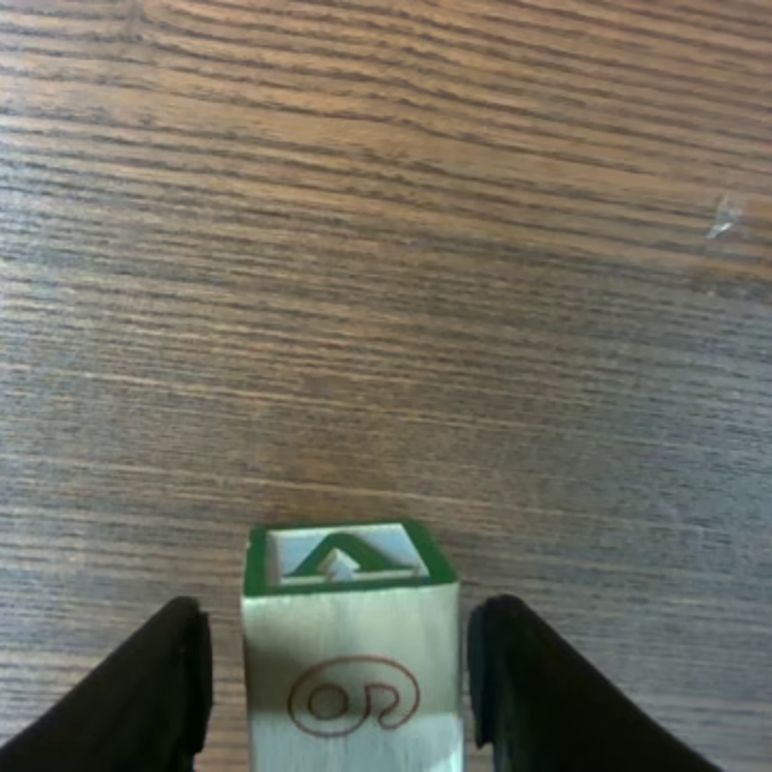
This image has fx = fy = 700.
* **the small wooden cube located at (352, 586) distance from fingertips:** 7 millimeters
